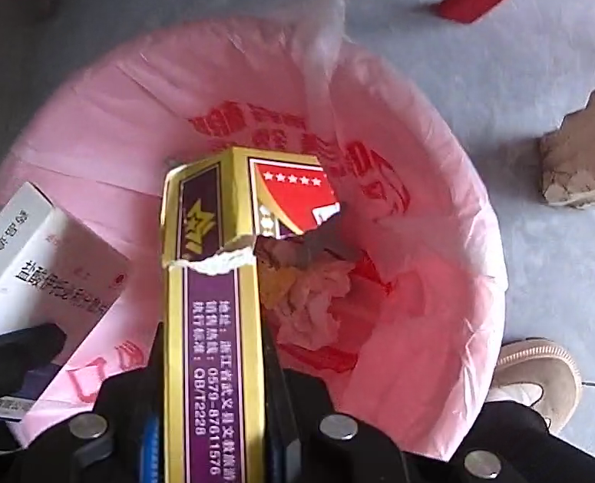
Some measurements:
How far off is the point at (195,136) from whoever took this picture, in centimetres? 29.0 centimetres
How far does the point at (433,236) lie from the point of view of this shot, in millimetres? 211 millimetres
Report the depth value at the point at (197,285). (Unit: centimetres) 9.1 centimetres
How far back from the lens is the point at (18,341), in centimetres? 12.6 centimetres
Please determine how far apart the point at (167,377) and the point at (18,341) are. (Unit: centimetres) 7.5 centimetres
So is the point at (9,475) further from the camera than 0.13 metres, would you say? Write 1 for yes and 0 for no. 0
